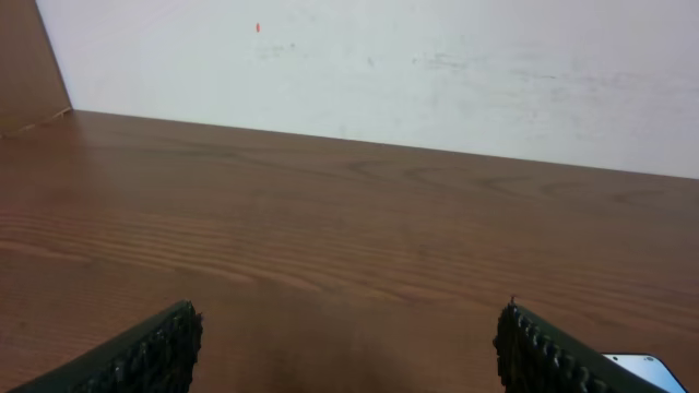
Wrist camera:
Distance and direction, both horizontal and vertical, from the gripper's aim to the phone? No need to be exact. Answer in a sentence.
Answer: The alignment correction needed for the phone in the gripper's frame is 23 centimetres to the right and 17 centimetres down.
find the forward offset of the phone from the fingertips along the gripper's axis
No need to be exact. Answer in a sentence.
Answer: Counting only the direction the gripper points, the phone is ahead of the jaw tips by 12 centimetres.
